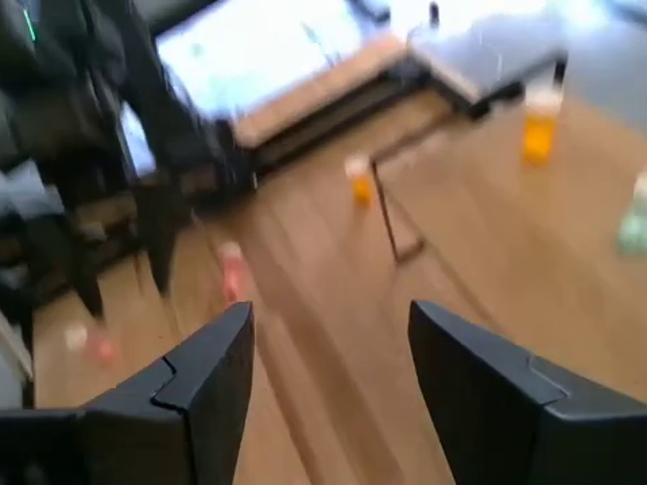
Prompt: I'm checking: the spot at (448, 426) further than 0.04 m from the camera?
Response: Yep

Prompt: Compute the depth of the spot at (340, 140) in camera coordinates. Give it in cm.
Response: 68.1 cm

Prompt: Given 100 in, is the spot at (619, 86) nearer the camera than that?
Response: Yep

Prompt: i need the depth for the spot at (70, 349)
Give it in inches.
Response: 23.8 in

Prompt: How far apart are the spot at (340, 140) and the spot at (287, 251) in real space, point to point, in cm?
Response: 20.5 cm

